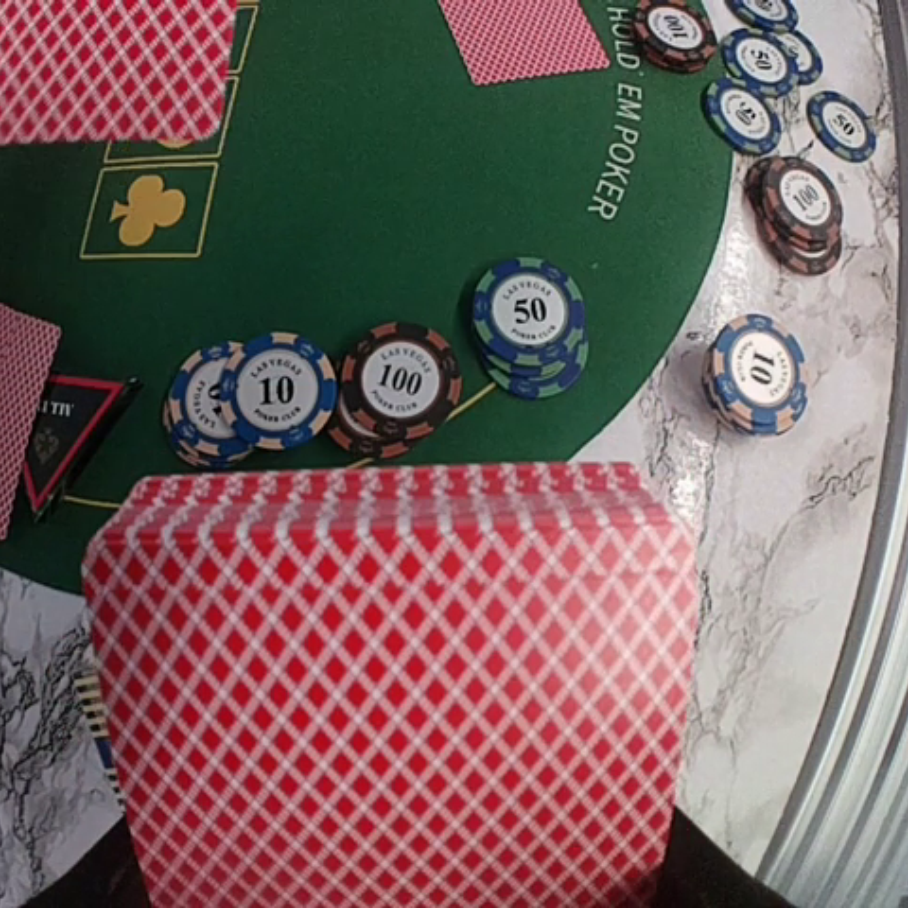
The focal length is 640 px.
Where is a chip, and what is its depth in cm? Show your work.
Pixel: (277, 383)
Edge pixels: (236, 349), (319, 432)
Span in the image = sqrt((319 - 236)^2 + (432 - 349)^2) = 117 px
Real span ≈ 4.1 cm
Depth = focal length * real span / span in the image = 640 * 4.1 / 117 = 22.4 cm
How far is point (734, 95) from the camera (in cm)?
22.2
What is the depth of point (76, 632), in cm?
22.7
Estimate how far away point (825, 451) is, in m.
0.217
